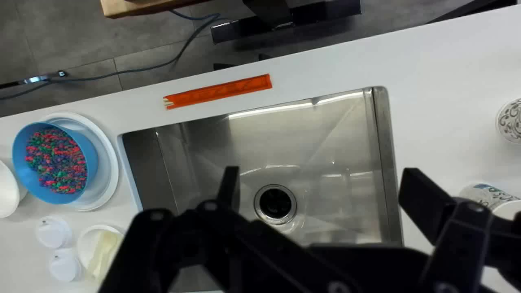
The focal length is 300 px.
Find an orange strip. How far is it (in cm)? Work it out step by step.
Pixel: (255, 84)
Edge pixels: (164, 103), (270, 80)
Apparent size = sqrt((270 - 164)^2 + (103 - 80)^2) = 108 px
Physical size ≈ 22.7 cm
Distance from the camera = focal length * physical size / apparent size = 300 * 22.7 / 108 = 63.1 cm
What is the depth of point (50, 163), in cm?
66.5
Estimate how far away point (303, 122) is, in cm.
74.2
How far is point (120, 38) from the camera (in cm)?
153.8
